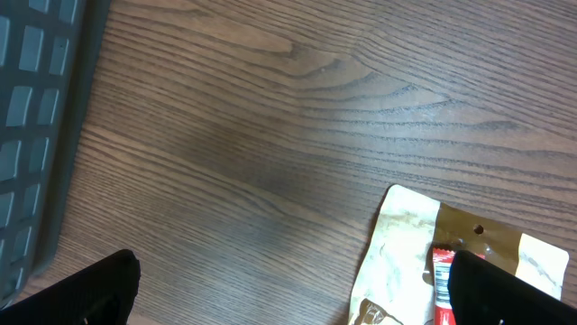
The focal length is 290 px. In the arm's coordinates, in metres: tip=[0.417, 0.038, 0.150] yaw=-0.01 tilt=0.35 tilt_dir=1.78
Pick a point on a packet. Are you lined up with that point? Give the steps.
Packet: at (421, 225)
Where the gripper would land: (303, 182)
Offset right in the picture ≈ 0.098 m
Offset up in the picture ≈ -0.033 m
Picture right, in the arm's axes = (cos(yaw), sin(yaw)) = (cos(-0.01), sin(-0.01)) = (1.000, -0.010)
Picture up, in the arm's axes = (-sin(yaw), cos(yaw)) = (0.010, 1.000)
Move = offset right × picture right + offset up × picture up = 0.098 × (1.000, -0.010) + (-0.033) × (0.010, 1.000) = (0.098, -0.034) m
New position = tip + move = (0.417, 0.038) + (0.098, -0.034) = (0.515, 0.004) m
Distance to move = √(0.098² + (-0.034)²) = 0.104 m
Lined up (within 0.02 m)? 0.104 ≥ 0.02, so no
